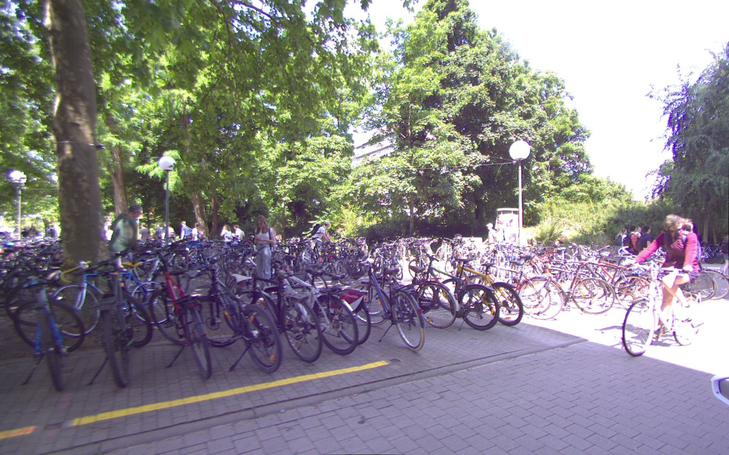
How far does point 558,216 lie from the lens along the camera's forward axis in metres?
25.8

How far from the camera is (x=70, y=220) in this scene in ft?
16.7

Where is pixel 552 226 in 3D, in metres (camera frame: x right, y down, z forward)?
(12.27, -0.23, 24.76)

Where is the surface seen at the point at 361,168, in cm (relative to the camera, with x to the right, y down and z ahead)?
(-31, -297, 1883)

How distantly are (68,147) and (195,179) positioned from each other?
5550mm

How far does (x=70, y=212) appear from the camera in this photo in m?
5.06

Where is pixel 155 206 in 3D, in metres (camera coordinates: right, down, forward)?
(-15.50, -1.69, 27.29)

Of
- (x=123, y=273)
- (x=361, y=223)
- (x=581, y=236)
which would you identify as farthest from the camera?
(x=361, y=223)

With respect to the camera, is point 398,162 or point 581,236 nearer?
point 398,162

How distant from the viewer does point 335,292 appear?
26.8 feet

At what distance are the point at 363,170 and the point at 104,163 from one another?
16174 millimetres

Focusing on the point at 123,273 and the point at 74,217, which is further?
the point at 123,273

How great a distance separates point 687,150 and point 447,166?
13.7 m

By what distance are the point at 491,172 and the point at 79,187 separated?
2407cm

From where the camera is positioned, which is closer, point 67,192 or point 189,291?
point 67,192

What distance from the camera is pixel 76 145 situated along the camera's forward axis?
511cm

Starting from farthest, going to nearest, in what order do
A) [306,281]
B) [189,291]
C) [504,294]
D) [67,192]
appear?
[189,291]
[504,294]
[67,192]
[306,281]

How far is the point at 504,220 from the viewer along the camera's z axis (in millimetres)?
18432

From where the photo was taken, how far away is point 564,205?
1018 inches

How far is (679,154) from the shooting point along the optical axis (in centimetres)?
2164

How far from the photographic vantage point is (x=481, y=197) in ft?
70.8

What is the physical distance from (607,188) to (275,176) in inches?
1233

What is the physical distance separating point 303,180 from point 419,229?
8070mm
